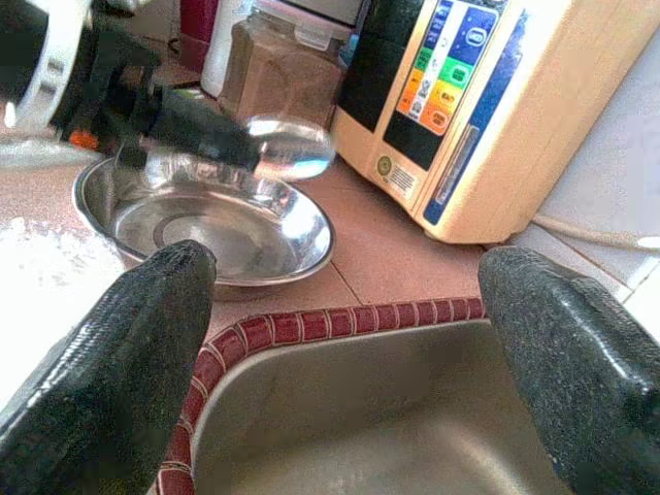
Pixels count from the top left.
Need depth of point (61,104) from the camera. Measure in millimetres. About 185 mm.
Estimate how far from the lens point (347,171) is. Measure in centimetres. Close to 50.1 cm.
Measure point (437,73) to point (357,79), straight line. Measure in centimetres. About 12.3 cm.
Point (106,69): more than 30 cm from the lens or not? No
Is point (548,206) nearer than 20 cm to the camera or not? No
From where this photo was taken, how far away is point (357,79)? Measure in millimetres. 463 mm, roughly.
